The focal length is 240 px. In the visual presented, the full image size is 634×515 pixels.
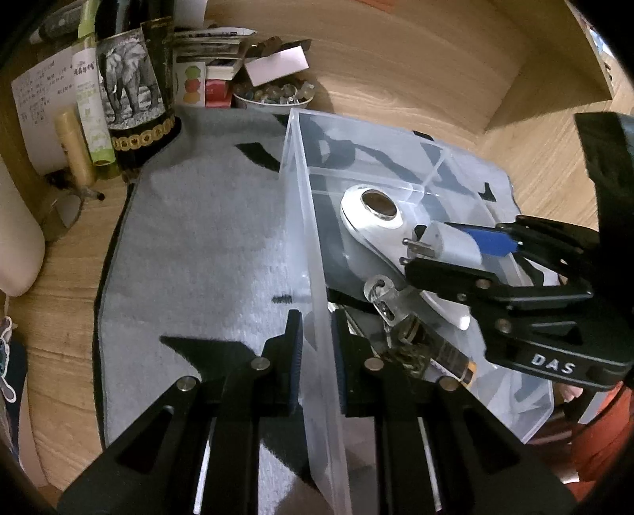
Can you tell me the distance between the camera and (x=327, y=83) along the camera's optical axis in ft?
1.039

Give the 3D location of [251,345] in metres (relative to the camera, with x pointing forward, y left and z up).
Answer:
(0.141, 0.042, -0.056)

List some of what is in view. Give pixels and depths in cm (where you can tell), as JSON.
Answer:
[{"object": "grey mat", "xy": [206, 246], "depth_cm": 17.0}, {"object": "wine bottle", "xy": [134, 99]}]

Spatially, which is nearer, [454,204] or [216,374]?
[216,374]

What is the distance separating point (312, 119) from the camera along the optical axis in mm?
171

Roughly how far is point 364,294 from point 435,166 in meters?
0.157

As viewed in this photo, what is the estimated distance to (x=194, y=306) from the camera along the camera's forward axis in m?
0.145

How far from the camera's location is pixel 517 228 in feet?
0.399

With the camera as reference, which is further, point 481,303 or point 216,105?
point 216,105

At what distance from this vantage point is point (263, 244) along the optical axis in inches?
7.22

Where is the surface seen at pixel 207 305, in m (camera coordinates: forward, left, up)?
(0.148, 0.073, -0.033)

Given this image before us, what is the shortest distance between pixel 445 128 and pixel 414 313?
0.441m

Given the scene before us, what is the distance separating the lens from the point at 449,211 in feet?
0.698

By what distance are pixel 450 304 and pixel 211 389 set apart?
18.0cm

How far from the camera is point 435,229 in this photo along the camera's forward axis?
0.434 feet

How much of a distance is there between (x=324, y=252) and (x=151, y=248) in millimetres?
138

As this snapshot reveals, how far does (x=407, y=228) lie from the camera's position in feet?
0.615

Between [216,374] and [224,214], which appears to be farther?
[224,214]
